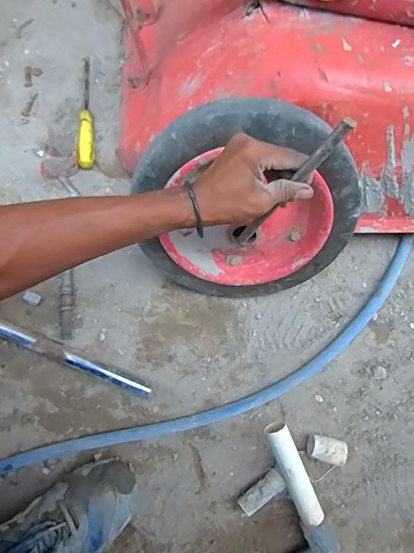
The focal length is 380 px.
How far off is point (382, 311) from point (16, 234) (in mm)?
554

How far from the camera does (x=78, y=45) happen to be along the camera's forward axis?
709 millimetres

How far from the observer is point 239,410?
1.881 ft

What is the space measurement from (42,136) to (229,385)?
53.3 centimetres

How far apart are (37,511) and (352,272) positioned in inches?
22.52

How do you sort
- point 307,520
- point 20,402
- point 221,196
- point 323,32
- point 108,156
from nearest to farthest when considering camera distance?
point 221,196 < point 323,32 < point 307,520 < point 20,402 < point 108,156

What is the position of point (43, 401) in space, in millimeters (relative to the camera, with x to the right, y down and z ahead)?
(-249, 191, 582)

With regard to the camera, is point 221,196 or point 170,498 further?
point 170,498

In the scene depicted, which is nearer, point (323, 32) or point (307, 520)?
point (323, 32)

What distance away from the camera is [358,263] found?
0.638m

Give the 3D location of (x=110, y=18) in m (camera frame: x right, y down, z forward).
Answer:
(-0.181, -0.485, 0.719)

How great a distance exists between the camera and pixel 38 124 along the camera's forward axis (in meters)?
0.675

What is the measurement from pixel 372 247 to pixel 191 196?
0.410 meters

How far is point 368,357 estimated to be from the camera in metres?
0.606

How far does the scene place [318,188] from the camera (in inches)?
17.98

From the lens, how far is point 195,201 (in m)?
0.359

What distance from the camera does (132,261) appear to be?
0.621 metres

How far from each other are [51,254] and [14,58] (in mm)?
587

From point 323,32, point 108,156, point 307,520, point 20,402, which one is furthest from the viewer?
point 108,156

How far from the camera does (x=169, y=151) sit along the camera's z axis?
16.93 inches

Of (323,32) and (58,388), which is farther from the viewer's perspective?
(58,388)

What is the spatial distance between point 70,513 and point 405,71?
66.6 centimetres

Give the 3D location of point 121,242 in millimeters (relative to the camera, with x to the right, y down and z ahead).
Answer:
(-79, -31, 352)
